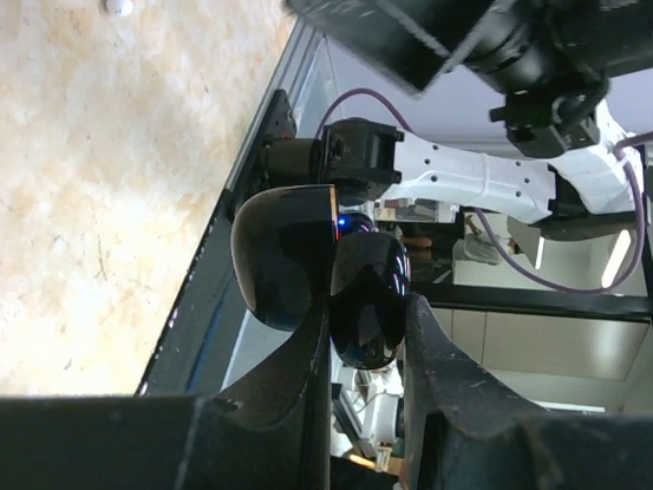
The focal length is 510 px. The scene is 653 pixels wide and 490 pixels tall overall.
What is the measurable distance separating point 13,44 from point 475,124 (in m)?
0.727

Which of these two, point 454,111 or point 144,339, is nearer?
point 144,339

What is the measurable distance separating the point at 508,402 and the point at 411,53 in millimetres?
193

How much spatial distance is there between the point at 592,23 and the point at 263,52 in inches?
15.70

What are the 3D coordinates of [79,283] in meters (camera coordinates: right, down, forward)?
(-0.156, 0.025, 0.338)

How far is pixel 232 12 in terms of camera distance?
51.1 centimetres

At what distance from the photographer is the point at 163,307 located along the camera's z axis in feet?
1.410

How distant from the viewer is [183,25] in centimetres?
43.1

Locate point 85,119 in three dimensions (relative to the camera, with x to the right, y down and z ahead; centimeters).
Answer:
(-15.1, -7.9, 33.4)

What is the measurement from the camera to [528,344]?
4.235 m

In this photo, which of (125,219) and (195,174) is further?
(195,174)

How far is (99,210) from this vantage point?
35.1cm

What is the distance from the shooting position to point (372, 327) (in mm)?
127

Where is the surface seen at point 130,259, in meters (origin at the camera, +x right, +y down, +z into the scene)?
(-0.141, 0.010, 0.384)

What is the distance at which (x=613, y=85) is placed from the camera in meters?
0.750

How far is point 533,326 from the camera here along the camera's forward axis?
4.177 meters

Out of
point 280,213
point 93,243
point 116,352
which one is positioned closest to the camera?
point 280,213

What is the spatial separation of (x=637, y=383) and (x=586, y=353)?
0.461 metres

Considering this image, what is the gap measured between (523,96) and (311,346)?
29.8 centimetres

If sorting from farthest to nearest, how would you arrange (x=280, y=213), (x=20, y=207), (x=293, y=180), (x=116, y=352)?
(x=293, y=180) → (x=116, y=352) → (x=20, y=207) → (x=280, y=213)

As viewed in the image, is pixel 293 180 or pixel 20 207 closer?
pixel 20 207

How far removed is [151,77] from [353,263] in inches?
13.00

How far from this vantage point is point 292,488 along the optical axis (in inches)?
2.61
